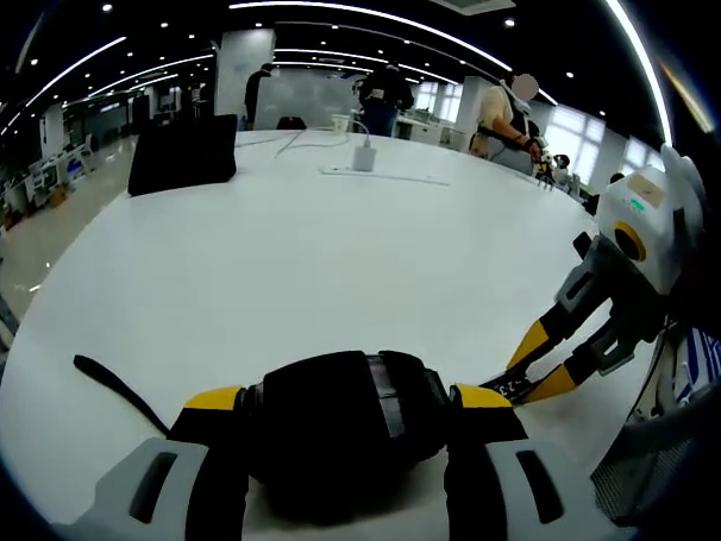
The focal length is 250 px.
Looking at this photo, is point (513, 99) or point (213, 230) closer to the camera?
point (213, 230)

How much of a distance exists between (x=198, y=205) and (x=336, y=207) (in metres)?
0.21

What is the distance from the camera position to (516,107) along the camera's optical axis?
113.9 centimetres

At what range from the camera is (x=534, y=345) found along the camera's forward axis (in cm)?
15.9

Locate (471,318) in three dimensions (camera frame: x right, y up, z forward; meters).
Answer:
(0.107, -0.046, 0.224)

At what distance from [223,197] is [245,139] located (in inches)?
21.05

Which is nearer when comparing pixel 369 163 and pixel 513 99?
pixel 369 163

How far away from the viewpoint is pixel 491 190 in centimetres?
64.5

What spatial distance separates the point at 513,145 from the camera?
125.2 cm

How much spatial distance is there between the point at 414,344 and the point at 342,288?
8.2 cm

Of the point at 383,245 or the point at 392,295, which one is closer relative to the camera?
the point at 392,295

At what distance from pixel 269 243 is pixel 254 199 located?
0.13 metres

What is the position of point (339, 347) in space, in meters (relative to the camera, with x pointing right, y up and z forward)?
(-0.015, -0.057, 0.179)

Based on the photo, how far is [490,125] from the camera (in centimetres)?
123.1

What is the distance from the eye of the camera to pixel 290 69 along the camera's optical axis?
4488 millimetres

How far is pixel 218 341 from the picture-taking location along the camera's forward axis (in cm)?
16.0

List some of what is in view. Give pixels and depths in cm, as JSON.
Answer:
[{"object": "black tape measure case", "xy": [342, 428], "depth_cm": 6.2}]

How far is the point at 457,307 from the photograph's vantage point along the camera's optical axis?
0.762 feet
